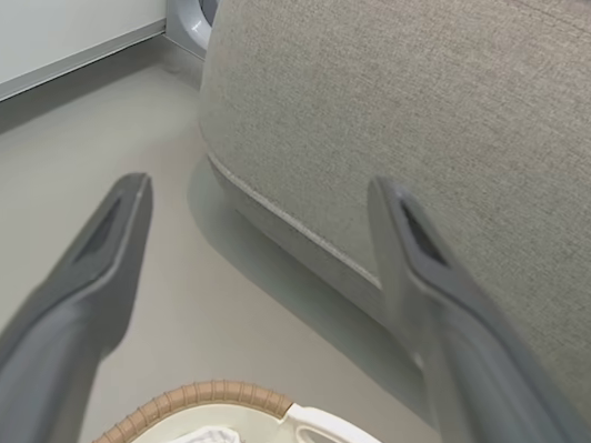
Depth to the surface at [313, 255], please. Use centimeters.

45.0 centimeters

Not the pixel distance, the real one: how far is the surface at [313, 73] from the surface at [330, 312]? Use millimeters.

256 millimeters

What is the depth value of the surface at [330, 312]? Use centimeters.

52.6 centimeters

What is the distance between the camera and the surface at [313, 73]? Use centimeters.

34.6 centimeters

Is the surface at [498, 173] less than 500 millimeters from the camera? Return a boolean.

true

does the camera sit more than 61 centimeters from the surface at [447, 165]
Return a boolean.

false

